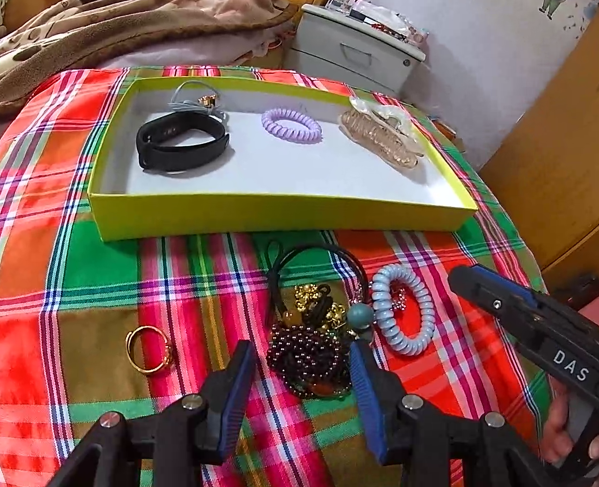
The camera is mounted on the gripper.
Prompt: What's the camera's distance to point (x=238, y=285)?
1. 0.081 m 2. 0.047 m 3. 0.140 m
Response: 3

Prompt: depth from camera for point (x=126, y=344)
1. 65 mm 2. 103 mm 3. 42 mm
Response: 2

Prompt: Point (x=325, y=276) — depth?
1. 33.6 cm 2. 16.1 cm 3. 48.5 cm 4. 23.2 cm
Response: 2

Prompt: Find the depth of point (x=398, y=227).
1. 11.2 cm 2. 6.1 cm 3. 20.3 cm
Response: 3

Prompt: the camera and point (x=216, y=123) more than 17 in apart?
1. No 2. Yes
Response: 1

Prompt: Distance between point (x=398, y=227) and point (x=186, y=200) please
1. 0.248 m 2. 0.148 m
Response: 2

